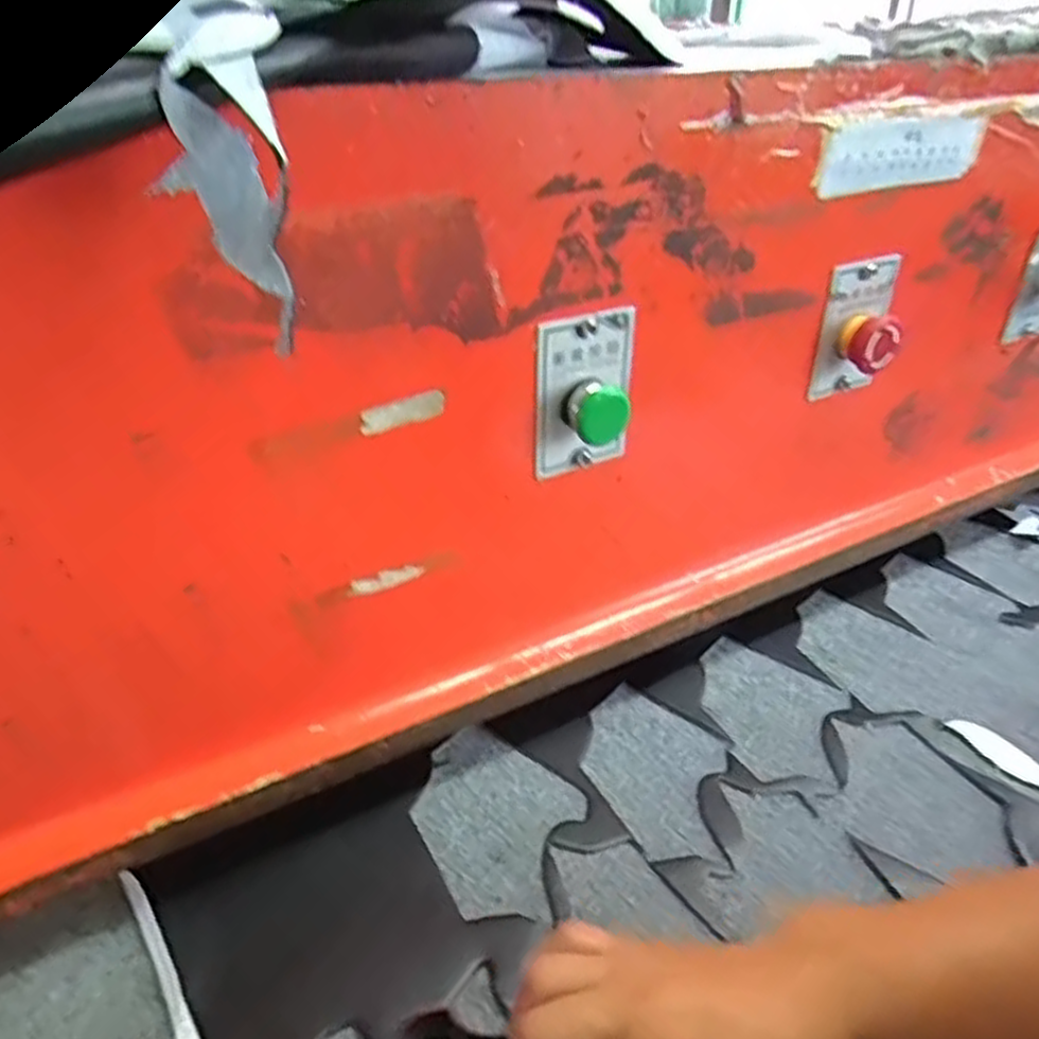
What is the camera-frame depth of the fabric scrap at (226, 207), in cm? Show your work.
Edge pixels: (164, 67), (286, 355)
Actual size across the view ≈ 10.0 cm
Size in pixels = √((286 - 164)² + (355 - 67)²) = 313 px
Focal length ≈ 800 px
Depth = focal length · actual size / size in pixels = 800 · 10.0 / 313 = 25.6 cm
